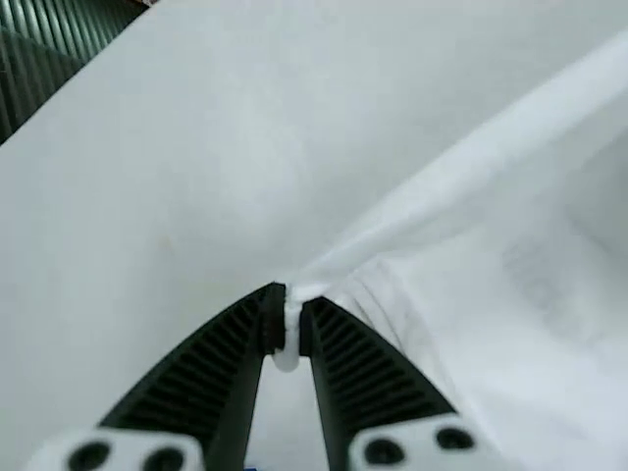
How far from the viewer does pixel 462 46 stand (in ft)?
0.74

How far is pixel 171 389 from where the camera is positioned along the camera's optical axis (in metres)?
0.09

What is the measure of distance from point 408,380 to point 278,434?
0.622ft

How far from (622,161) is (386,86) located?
117mm

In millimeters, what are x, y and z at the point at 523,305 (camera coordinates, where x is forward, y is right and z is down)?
(207, 98, 33)

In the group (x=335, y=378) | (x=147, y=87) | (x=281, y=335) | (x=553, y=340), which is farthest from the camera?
(x=147, y=87)

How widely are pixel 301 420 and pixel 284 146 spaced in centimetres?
15.9

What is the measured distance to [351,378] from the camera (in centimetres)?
9.5

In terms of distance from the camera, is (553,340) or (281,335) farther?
(553,340)

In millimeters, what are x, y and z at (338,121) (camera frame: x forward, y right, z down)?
(251, 14, -65)

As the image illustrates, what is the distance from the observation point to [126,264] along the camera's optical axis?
313 millimetres

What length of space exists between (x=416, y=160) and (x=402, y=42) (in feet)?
0.21

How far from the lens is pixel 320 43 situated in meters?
0.26

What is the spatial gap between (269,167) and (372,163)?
0.213ft

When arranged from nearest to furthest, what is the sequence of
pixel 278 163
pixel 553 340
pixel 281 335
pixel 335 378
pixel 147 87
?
pixel 335 378, pixel 281 335, pixel 553 340, pixel 278 163, pixel 147 87

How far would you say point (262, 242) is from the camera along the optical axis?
26.7cm

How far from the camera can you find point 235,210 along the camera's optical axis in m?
0.28

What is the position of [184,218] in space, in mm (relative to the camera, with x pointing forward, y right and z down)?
(293, -85, -12)

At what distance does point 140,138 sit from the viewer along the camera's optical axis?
0.31 m

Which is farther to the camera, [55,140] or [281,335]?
[55,140]

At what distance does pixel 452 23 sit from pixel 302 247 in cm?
14.2

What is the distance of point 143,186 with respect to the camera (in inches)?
12.23

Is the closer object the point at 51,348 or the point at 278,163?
the point at 278,163
